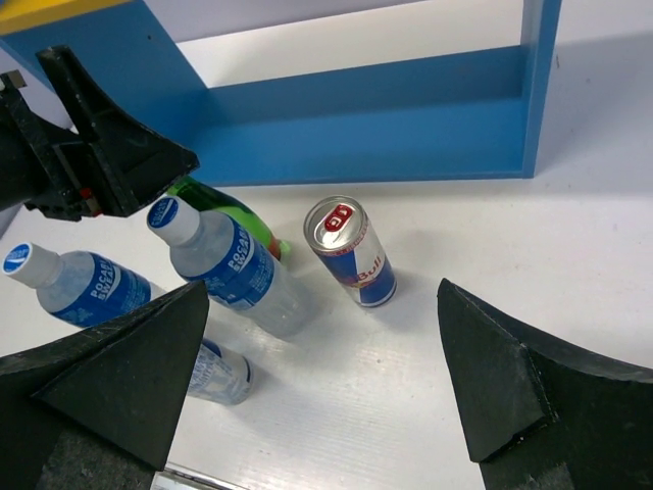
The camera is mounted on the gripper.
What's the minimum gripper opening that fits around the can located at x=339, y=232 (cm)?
4.9cm or so.

